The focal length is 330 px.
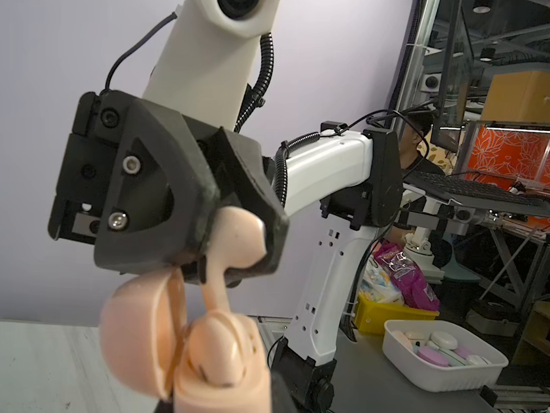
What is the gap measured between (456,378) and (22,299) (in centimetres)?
93.8

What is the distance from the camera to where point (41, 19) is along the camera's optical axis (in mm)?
546

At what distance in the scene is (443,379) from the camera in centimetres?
74.3

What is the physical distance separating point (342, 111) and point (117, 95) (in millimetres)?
704

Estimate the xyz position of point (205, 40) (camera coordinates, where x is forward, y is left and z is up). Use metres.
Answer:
(0.149, 0.033, 0.071)

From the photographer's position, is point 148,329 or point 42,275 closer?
point 148,329

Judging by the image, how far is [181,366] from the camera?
75 millimetres

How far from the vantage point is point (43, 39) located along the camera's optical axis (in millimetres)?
556

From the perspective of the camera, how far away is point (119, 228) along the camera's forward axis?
12.6 centimetres

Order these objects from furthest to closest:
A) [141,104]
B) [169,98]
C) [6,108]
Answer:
[6,108] → [169,98] → [141,104]

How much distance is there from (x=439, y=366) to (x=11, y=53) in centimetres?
100.4

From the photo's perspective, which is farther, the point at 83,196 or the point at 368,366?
the point at 368,366

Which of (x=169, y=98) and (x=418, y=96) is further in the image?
(x=418, y=96)

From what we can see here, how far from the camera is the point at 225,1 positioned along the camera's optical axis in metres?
0.144

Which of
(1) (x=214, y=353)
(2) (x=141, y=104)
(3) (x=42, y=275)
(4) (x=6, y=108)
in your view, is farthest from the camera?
(3) (x=42, y=275)

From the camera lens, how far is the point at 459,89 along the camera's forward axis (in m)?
0.751

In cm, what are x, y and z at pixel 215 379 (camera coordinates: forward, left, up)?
(6.9, 1.3, -3.4)

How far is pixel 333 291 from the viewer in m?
0.482

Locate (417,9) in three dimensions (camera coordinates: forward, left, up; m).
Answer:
(0.766, -0.297, 0.397)

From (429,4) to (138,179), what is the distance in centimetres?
82.8

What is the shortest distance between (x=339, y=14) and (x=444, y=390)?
77.0cm

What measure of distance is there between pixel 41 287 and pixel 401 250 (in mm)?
907

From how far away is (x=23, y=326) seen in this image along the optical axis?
592 mm
